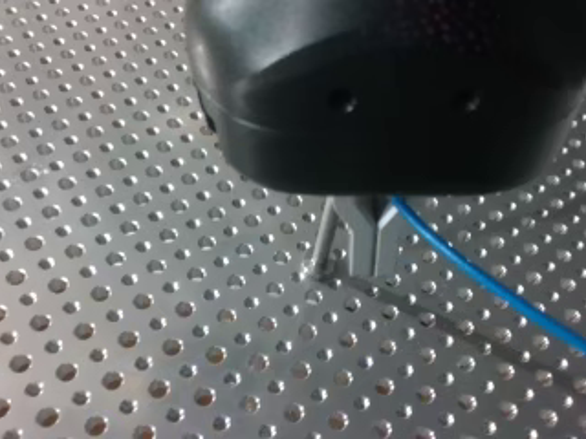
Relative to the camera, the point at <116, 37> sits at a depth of 38.5 centimetres.
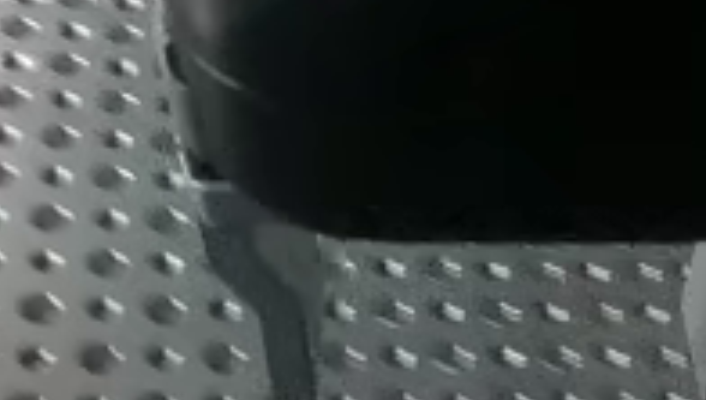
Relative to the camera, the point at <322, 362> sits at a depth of 26.6 centimetres.
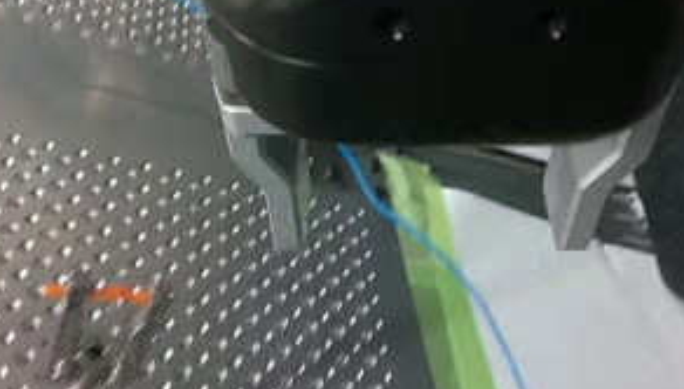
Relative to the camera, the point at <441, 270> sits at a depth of 54.1 centimetres.
